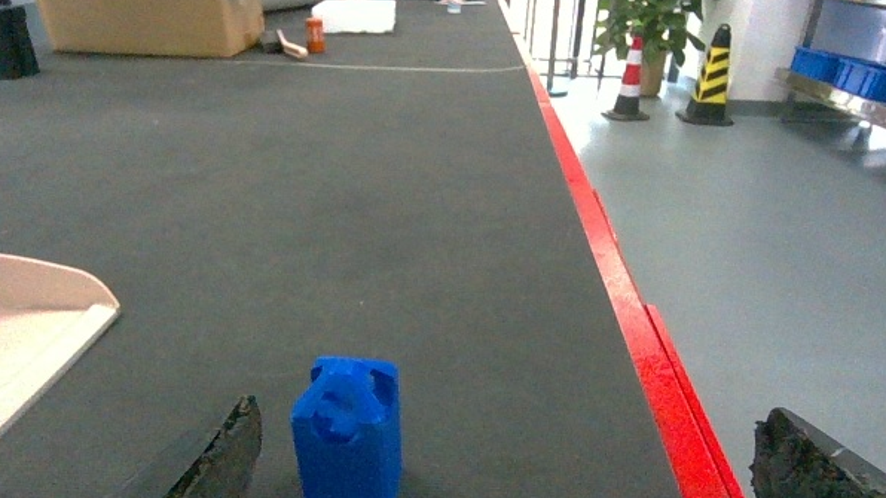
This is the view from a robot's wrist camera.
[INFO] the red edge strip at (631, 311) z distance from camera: 52 cm
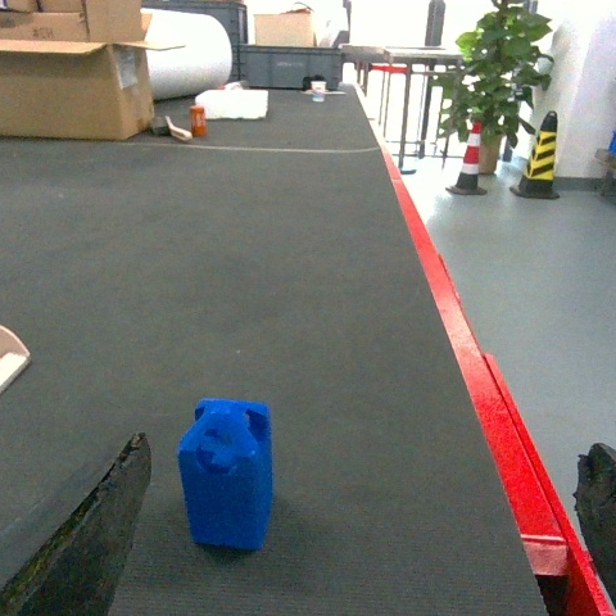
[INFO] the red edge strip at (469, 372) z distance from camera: 50 cm
